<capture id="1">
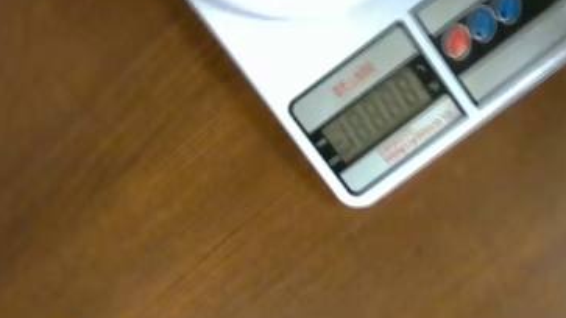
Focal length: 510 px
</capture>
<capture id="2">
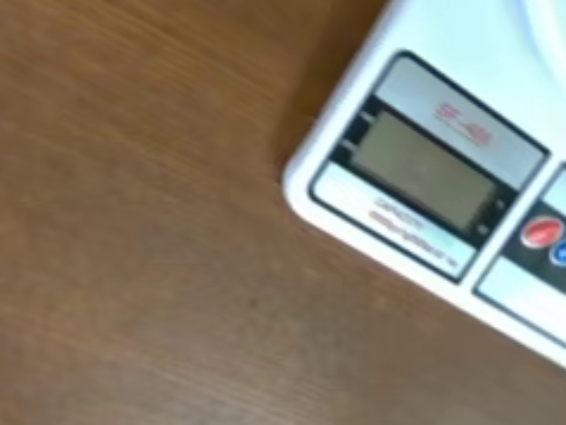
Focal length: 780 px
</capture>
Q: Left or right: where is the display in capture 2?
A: right
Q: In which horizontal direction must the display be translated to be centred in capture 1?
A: left
